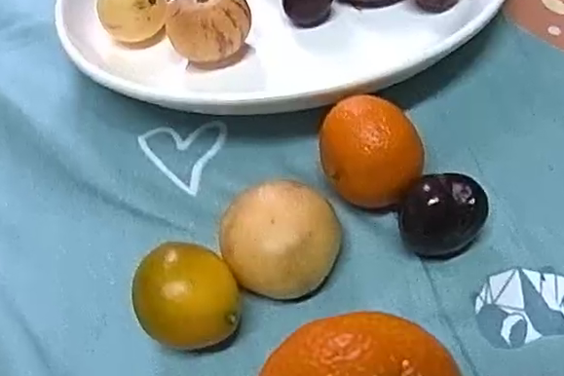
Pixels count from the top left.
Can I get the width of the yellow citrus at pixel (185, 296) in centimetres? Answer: Maybe 4.0 cm.
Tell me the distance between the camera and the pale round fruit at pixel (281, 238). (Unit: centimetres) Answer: 21.1 cm.
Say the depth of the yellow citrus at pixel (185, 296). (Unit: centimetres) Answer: Approximately 19.9 cm.
